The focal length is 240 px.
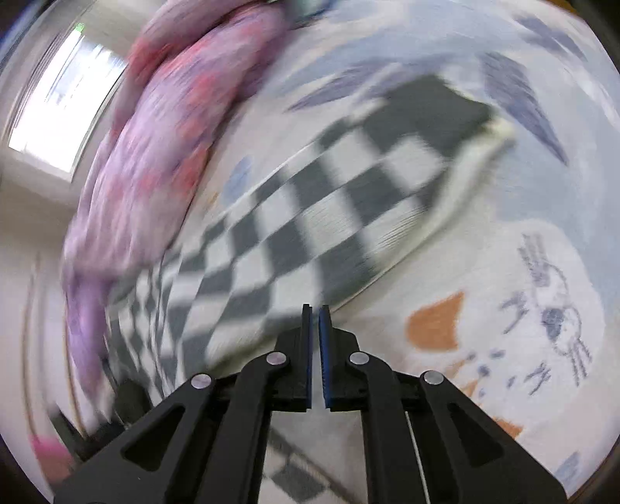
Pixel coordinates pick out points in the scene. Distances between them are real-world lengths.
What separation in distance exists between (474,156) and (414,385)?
15.4 centimetres

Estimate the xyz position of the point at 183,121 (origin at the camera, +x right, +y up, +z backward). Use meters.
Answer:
(-0.256, 0.269, -0.379)

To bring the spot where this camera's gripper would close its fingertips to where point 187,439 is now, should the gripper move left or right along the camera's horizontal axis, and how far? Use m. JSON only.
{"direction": "left", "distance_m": 0.033}

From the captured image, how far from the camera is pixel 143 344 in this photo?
291mm

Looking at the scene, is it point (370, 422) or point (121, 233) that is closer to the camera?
point (370, 422)

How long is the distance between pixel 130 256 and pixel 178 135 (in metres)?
0.30

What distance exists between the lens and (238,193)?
1.133 ft

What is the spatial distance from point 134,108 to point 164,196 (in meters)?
0.36

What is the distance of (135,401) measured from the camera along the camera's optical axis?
0.25 metres

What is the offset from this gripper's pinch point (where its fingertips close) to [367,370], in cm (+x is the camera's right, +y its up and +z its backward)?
(1.9, -0.3, 5.7)

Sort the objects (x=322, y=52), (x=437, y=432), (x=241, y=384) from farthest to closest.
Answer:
(x=322, y=52)
(x=241, y=384)
(x=437, y=432)

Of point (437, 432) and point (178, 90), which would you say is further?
point (178, 90)

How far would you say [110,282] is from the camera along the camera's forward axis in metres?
0.51

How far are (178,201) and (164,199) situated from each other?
0.03 m

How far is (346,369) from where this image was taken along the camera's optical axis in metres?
0.08

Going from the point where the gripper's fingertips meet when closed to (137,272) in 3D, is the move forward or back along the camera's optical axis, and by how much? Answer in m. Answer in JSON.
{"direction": "forward", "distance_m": 0.323}

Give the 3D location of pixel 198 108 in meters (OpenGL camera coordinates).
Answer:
(-0.226, 0.297, -0.382)

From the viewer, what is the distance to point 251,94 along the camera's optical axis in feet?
1.45

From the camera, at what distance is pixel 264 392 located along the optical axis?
0.208 feet

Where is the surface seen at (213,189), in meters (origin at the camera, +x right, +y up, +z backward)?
(-0.177, 0.120, -0.404)

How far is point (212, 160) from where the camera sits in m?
0.44

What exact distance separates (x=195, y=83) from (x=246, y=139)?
0.20m

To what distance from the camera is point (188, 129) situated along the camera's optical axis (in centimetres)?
38.9

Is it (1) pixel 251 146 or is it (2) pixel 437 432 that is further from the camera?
(1) pixel 251 146

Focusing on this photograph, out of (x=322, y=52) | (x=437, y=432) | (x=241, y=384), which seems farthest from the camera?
(x=322, y=52)

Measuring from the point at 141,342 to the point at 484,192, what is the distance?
467 millimetres

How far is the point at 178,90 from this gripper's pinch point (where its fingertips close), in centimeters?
53.3
